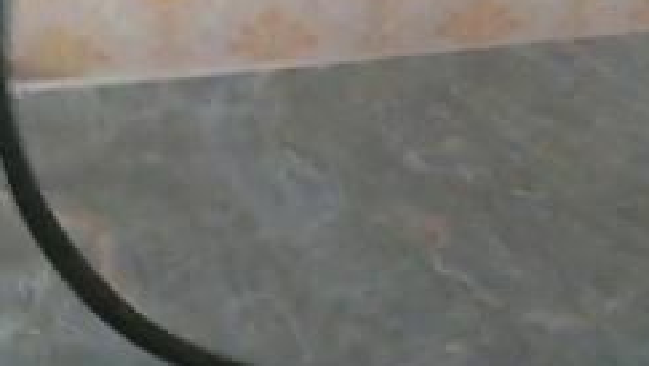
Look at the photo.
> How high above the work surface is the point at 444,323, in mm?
Its height is 0 millimeters.
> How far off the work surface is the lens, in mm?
The camera is at 290 millimeters.
